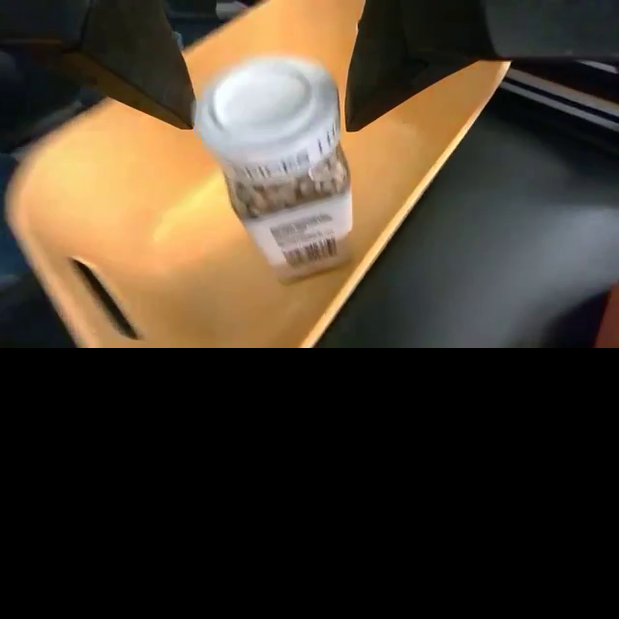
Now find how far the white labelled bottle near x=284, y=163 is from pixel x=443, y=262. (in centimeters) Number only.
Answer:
12.5
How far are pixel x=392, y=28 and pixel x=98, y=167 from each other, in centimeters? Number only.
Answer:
15.4
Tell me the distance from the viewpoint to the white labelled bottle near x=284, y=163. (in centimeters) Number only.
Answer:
8.9
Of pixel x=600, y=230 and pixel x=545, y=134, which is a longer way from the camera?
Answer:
pixel x=545, y=134
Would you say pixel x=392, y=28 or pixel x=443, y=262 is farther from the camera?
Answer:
pixel x=443, y=262
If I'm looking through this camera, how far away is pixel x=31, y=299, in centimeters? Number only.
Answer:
18.3
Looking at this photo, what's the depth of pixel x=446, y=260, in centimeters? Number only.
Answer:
16.9
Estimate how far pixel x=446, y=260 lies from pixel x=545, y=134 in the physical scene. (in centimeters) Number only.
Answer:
12.5
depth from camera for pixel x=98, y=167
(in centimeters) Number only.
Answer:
15.5
